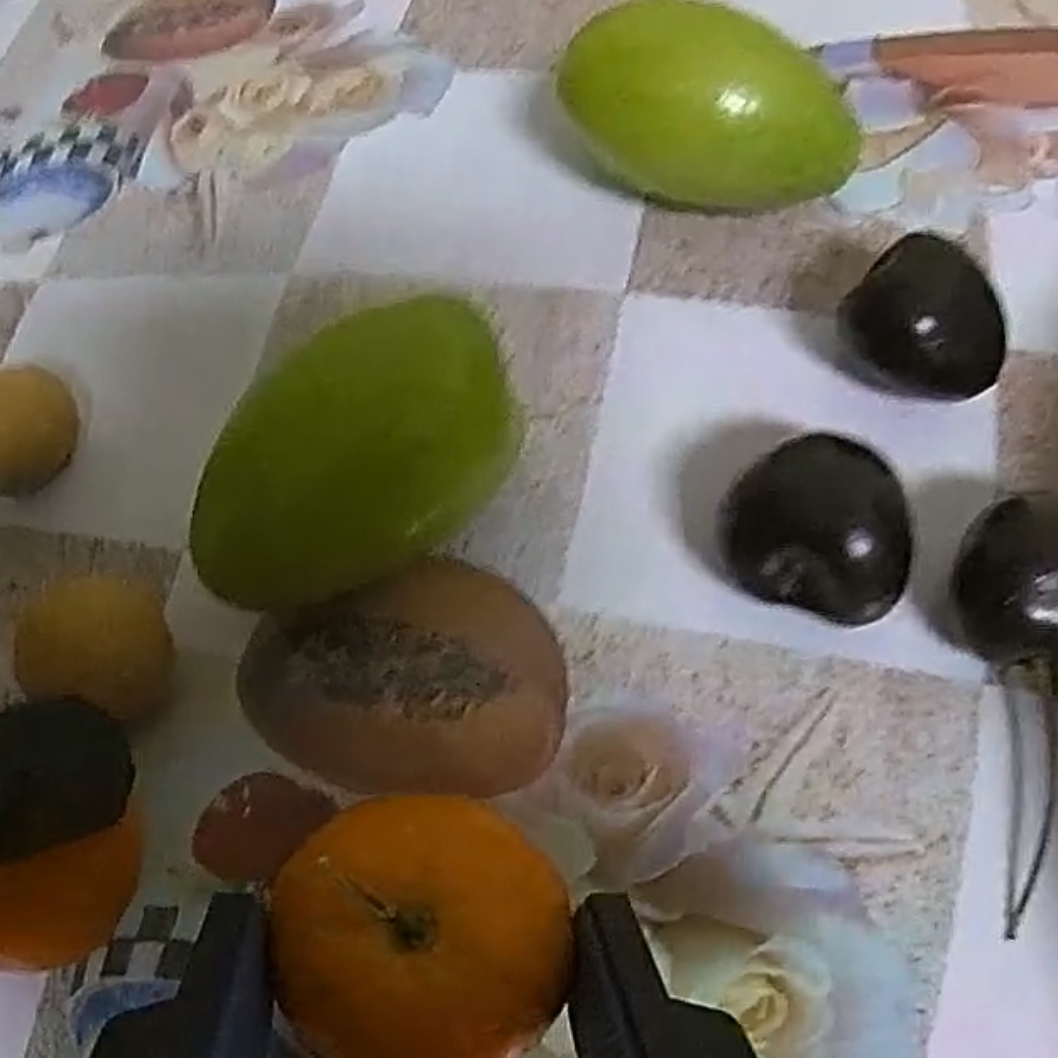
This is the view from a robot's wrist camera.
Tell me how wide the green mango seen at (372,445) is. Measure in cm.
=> The real width of the green mango seen at (372,445) is roughly 4.9 centimeters.
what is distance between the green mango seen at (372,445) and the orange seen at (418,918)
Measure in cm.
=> distance from the green mango seen at (372,445) to the orange seen at (418,918) is roughly 6.4 centimeters
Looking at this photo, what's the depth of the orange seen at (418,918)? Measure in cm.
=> The camera is separated from the orange seen at (418,918) by 11.0 centimeters.
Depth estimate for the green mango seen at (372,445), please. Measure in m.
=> Seen from the camera, the green mango seen at (372,445) lies at a depth of 0.139 meters.
